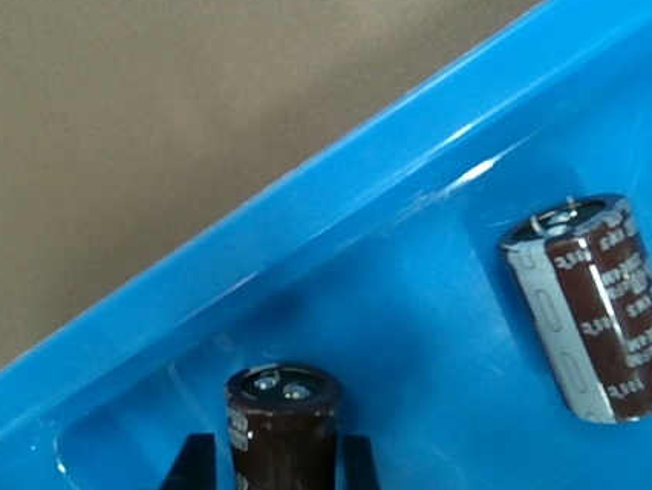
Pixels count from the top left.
Report the depth value at the point at x=505, y=337.
Answer:
0.159m.
What's the camera's distance to the point at x=635, y=299?
Answer:
Estimated at 0.128m.
Which one's nearer, the point at x=77, y=227 or the point at x=192, y=247?
Answer:
The point at x=192, y=247 is closest.
depth check: the point at x=522, y=476 beyond the point at x=580, y=340?
Answer:
yes
From this vantage point, how far off is the point at x=586, y=311?
Answer:
Its depth is about 0.128m.
Taking depth into account, what's the distance between the point at x=77, y=227 and the point at x=522, y=476?
Answer:
Roughly 0.144m in a straight line.
